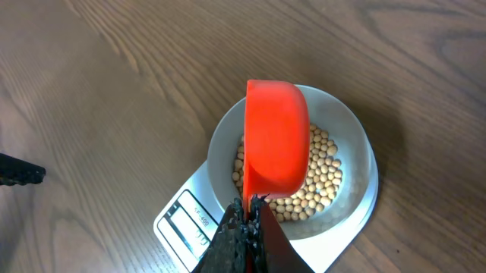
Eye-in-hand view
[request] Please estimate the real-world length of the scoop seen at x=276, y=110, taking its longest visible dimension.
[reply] 5.2 cm.
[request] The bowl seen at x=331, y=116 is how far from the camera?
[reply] 19.7 cm.
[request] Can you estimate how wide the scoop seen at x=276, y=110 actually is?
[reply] 2.7 cm.
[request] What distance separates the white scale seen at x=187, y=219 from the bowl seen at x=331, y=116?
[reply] 17.3 cm.
